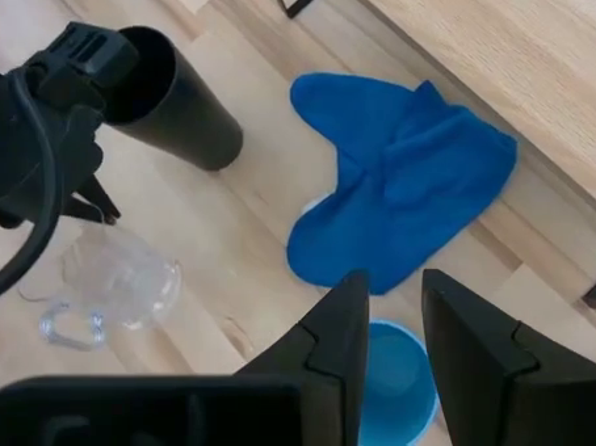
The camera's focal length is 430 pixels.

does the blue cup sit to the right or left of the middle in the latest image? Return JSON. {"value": "right"}
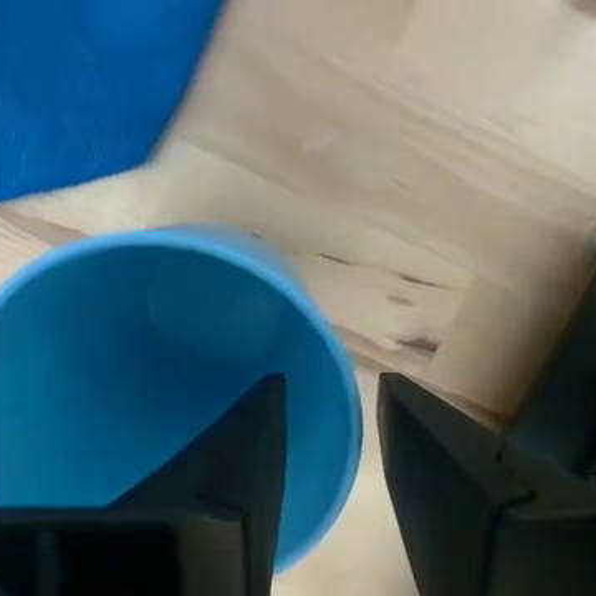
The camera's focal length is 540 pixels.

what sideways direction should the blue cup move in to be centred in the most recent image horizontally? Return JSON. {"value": "right"}
